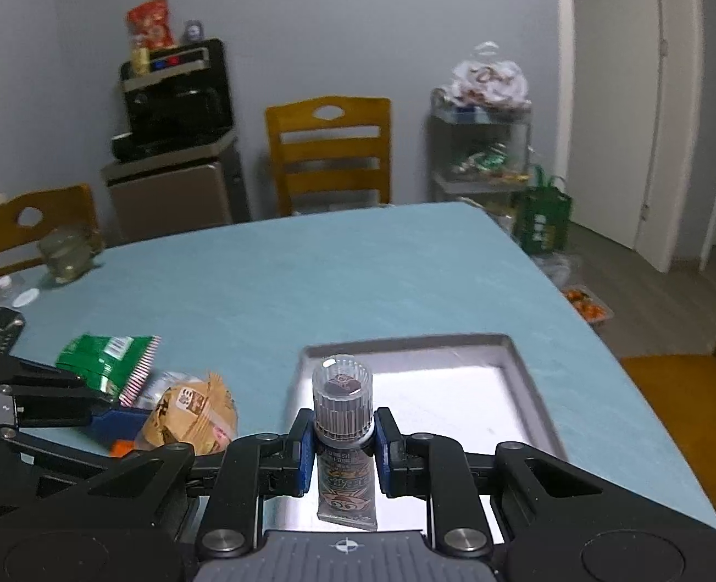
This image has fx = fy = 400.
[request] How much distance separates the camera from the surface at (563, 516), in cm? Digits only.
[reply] 5.5
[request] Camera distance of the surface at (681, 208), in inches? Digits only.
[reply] 69.3
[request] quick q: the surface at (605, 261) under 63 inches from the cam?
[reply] no
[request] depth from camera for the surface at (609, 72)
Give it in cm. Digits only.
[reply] 187.3
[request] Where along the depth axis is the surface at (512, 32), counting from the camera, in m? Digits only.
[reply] 1.297
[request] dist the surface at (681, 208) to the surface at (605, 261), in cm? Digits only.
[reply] 59.9
